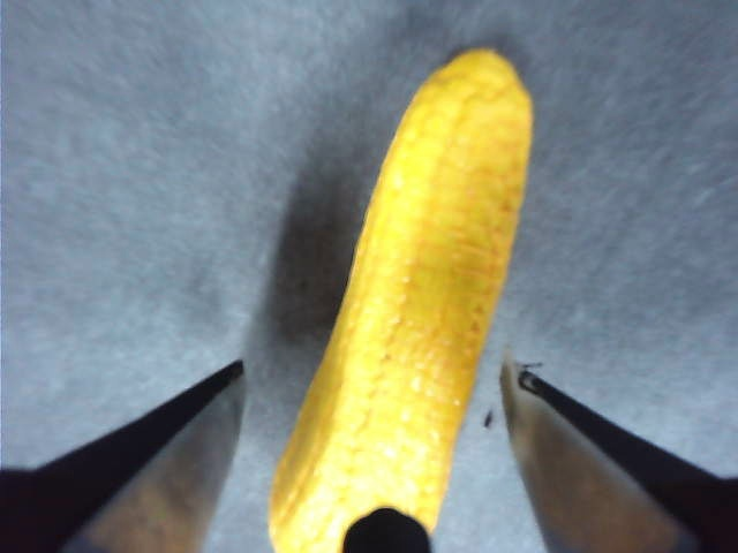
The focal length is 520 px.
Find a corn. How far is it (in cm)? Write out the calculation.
Pixel: (373, 440)
Opposite edges: (346, 290), (486, 332)
Span in the image = √((486 - 346)² + (332 - 290)²) = 146 px
True span ≈ 3.3 cm
Depth = focal length · true span / span in the image = 520 · 3.3 / 146 = 11.8 cm
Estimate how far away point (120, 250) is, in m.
0.141
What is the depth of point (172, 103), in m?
0.135
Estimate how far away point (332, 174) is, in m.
0.141
